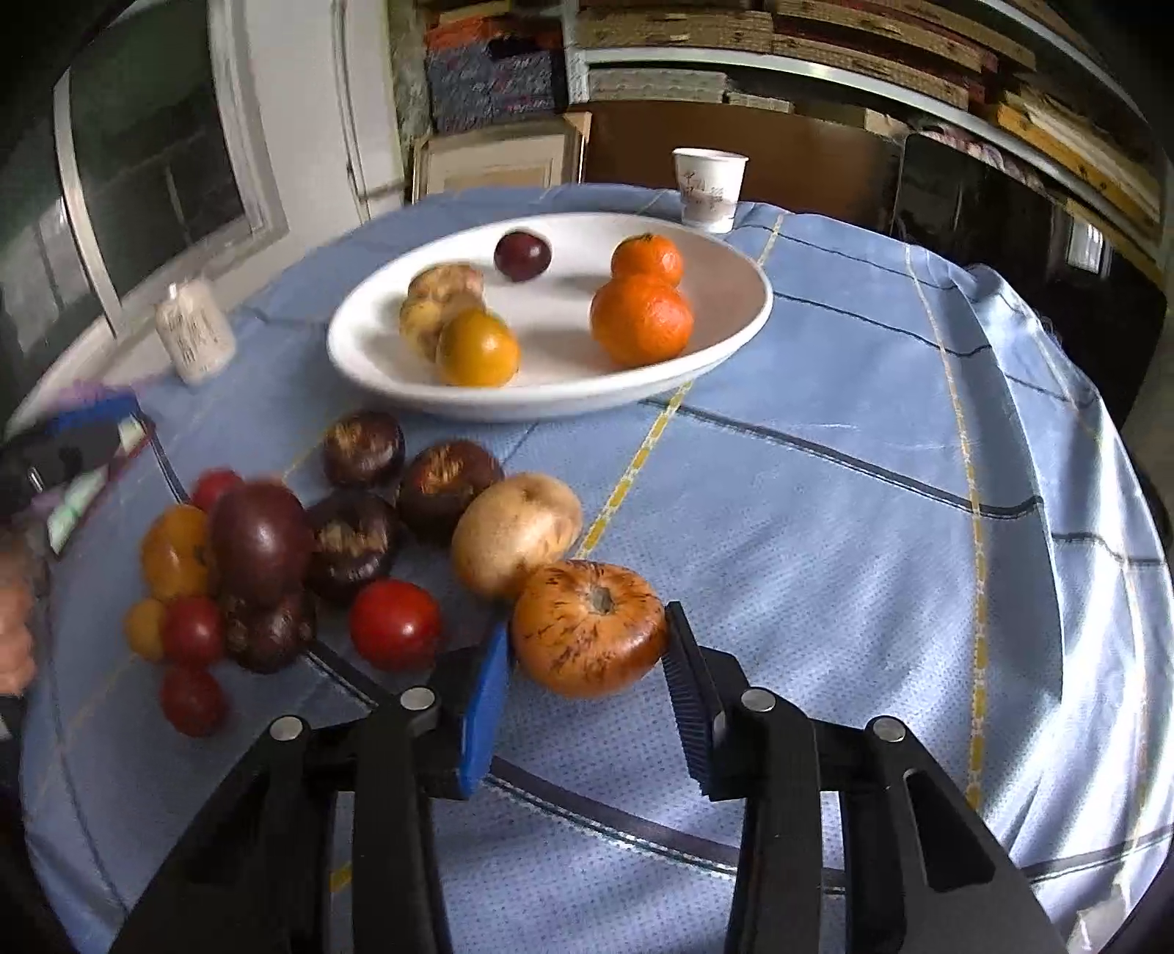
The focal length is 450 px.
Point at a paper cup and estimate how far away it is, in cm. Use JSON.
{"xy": [709, 188], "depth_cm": 34.6}
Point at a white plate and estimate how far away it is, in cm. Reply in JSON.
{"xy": [727, 294], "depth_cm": 24.3}
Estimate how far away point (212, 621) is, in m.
0.121
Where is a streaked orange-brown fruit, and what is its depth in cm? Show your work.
Location: (588, 632)
Endpoints: (511, 628), (667, 628)
Size in the image = 667 - 511 = 156 px
True size ≈ 3.9 cm
Distance = focal length · true size / size in the image = 450 · 3.9 / 156 = 11.2 cm
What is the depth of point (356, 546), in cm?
14.2
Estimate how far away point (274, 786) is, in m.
0.049
